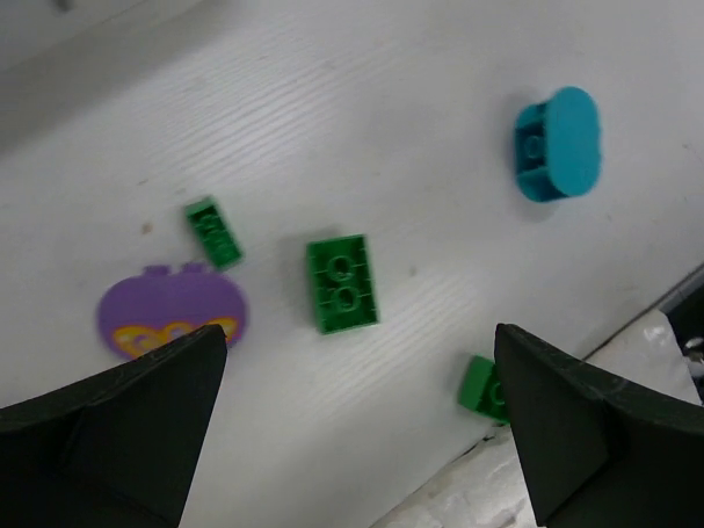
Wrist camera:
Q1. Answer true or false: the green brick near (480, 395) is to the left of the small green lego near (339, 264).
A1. false

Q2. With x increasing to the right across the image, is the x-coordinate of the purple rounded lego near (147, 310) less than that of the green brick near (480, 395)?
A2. yes

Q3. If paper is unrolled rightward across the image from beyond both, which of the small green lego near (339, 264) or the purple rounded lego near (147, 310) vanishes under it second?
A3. the small green lego

